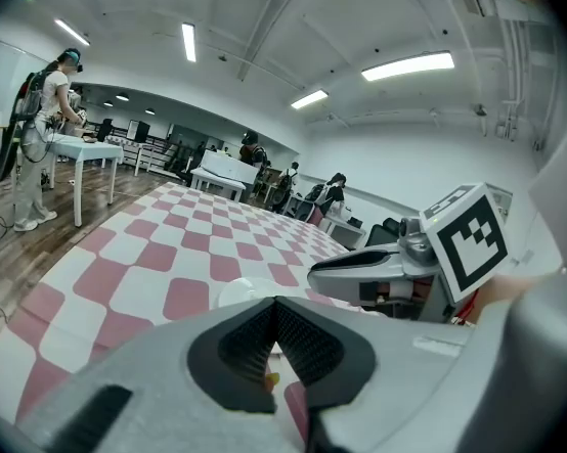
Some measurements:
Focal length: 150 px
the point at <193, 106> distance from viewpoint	3.12 m.
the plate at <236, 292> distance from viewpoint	0.24 m.
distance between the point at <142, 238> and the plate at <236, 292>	0.23 m.
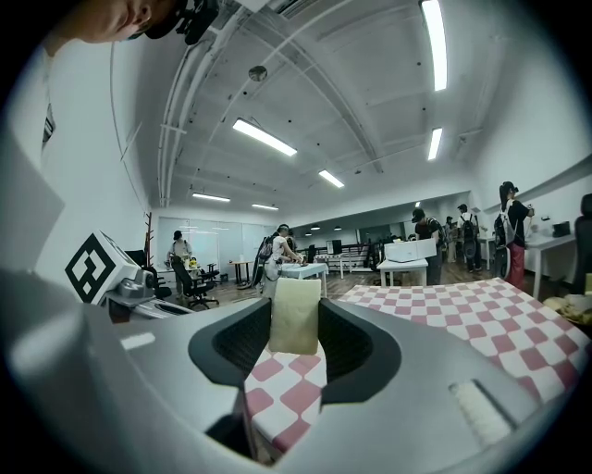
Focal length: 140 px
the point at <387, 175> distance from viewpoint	3.97 m.
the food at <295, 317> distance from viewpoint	0.09 m.
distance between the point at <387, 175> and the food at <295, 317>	5.27 m.
